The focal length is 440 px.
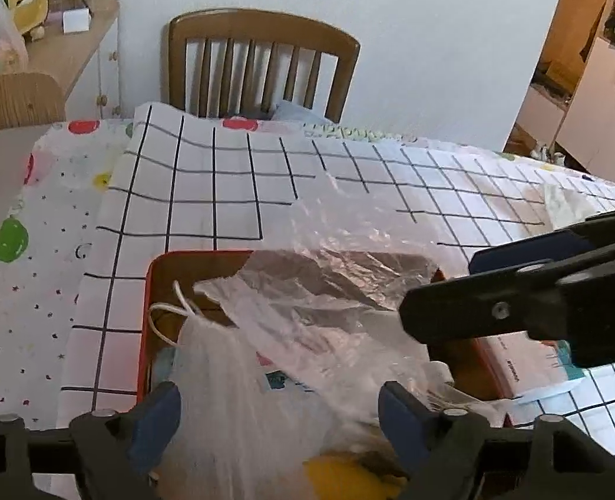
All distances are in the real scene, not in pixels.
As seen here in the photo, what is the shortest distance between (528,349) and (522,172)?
370 mm

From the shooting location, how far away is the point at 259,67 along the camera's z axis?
3.438ft

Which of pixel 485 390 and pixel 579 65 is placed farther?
pixel 579 65

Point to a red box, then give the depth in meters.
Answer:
(148, 336), 0.204 meters

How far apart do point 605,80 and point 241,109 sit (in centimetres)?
227.0

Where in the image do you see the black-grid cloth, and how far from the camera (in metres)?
(237,186), 0.409 metres

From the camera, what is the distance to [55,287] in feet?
0.93

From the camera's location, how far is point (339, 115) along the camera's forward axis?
105.9cm

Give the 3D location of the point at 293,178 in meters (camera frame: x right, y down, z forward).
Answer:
(-0.013, -0.071, 0.436)

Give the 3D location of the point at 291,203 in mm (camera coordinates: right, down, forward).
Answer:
(-15, -42, 404)

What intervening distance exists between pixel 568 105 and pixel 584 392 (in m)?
2.76

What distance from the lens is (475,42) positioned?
1172mm

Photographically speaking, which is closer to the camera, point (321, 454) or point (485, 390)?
point (321, 454)

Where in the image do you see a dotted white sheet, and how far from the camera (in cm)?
(7, 304), 26.0 cm

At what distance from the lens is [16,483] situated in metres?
0.06

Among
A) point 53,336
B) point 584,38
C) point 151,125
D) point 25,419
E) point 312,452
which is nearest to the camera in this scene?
point 312,452

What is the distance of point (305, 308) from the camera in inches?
8.99

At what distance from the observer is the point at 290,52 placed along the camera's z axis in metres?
1.02

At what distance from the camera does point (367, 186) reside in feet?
1.48

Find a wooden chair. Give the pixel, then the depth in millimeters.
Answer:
[264,62], 1044 millimeters

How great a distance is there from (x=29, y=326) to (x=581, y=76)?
2.99 metres
